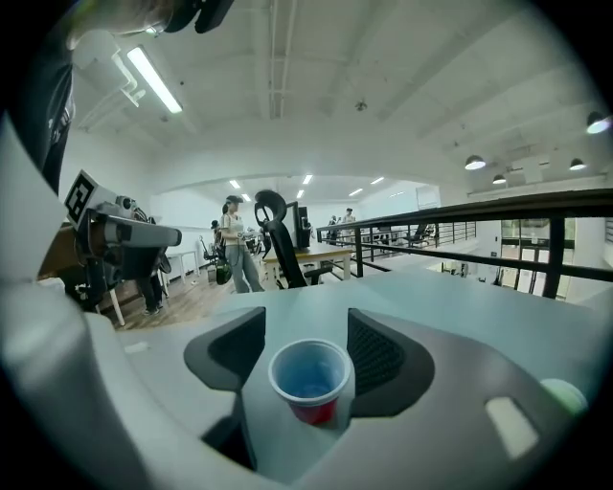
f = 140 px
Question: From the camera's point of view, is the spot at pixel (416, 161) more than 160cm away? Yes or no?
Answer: Yes

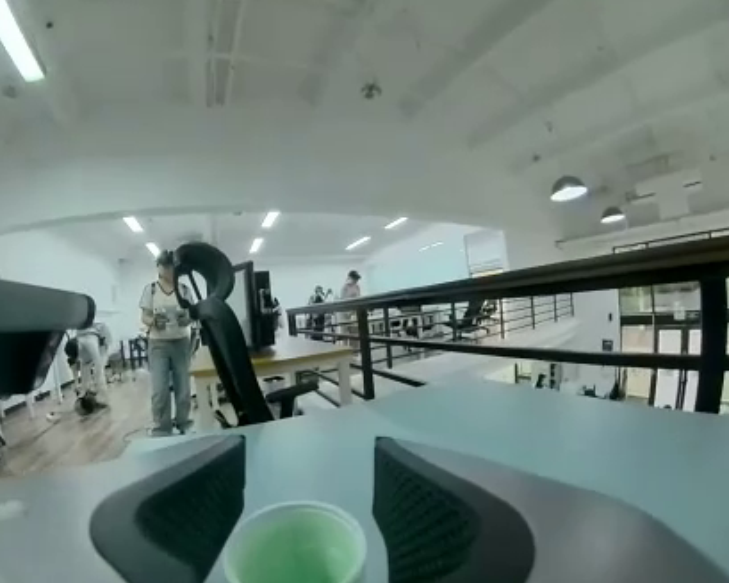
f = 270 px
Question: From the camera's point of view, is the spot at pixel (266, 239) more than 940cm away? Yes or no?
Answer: No

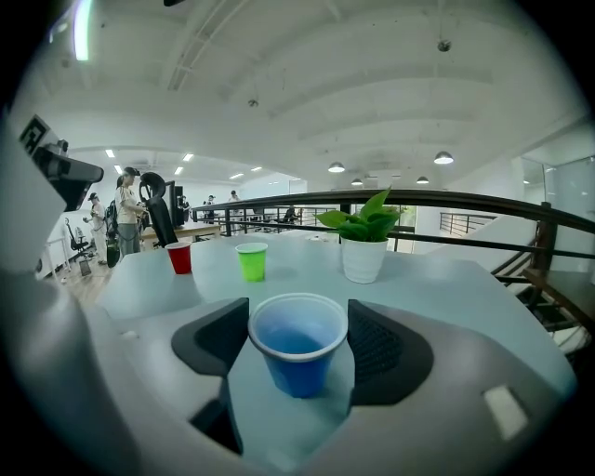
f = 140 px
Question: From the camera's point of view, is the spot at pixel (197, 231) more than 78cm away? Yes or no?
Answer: Yes

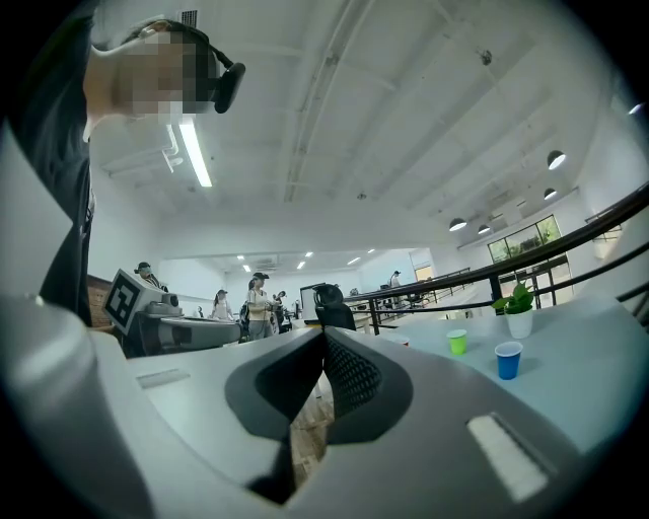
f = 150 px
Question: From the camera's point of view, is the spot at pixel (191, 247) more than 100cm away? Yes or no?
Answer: Yes

